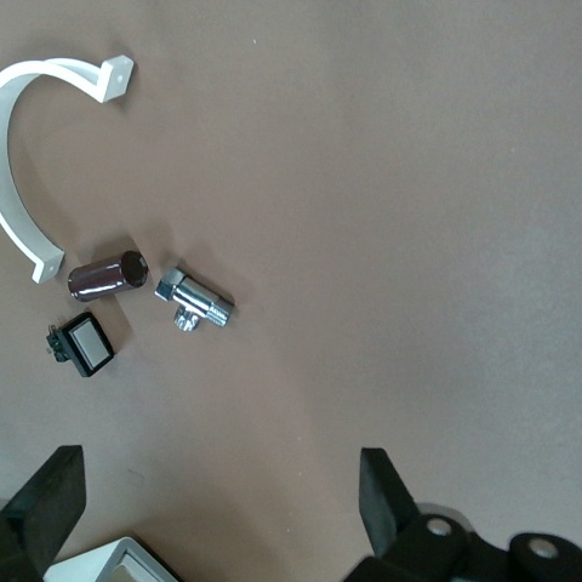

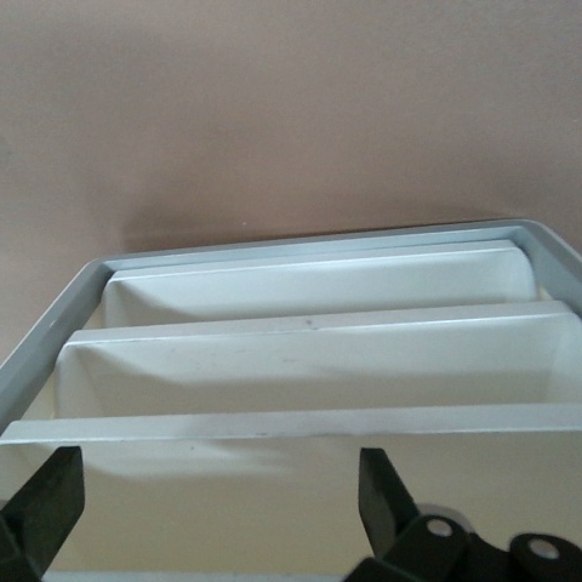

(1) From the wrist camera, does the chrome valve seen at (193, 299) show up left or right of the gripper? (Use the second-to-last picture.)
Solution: left
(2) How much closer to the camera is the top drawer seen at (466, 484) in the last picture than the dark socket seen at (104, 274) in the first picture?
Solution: 18.4 cm
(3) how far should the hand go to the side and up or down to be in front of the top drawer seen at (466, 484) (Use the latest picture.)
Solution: 9.1 cm to the right, 0.9 cm down
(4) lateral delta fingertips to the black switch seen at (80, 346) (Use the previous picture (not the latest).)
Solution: 13.8 cm to the left
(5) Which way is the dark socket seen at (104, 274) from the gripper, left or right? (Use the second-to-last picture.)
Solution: left
